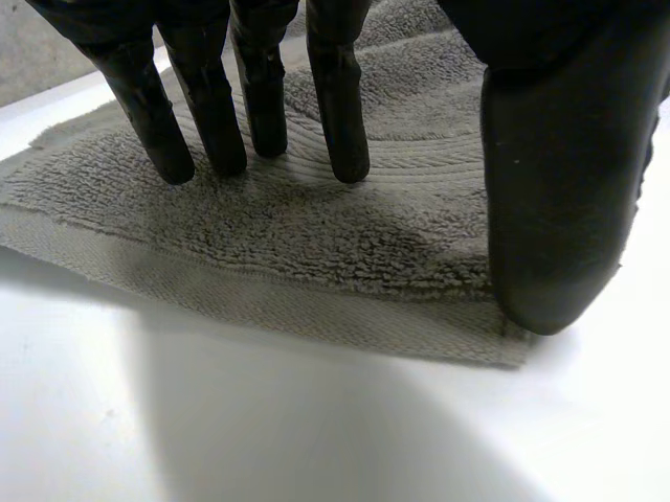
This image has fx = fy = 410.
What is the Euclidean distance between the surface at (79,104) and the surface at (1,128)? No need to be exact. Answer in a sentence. Going straight from the surface at (79,104) to the surface at (1,128) covers 9cm.
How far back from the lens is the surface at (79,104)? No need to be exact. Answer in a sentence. The camera's distance to the surface at (79,104) comes out to 46cm.
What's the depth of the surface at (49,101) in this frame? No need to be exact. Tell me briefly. The depth of the surface at (49,101) is 52cm.
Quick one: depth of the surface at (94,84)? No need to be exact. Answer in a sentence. From where the picture was taken, the surface at (94,84) is about 54cm away.
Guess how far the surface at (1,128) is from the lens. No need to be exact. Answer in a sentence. In this image, the depth of the surface at (1,128) is roughly 46cm.
